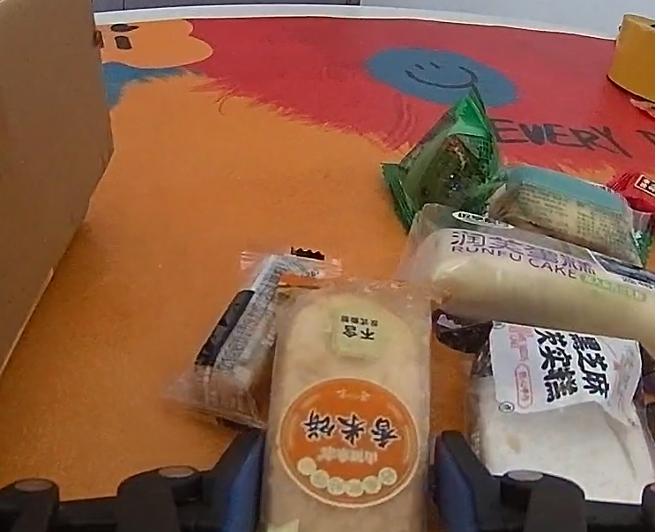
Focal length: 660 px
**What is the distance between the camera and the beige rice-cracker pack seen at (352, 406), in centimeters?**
approximately 13.4 centimeters

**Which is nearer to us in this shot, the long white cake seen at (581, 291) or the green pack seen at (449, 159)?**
the long white cake

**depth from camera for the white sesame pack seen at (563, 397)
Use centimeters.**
approximately 16.0 centimeters

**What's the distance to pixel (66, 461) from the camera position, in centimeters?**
approximately 15.9 centimeters

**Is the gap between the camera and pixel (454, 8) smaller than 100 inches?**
yes

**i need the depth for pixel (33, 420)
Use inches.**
approximately 6.6 inches

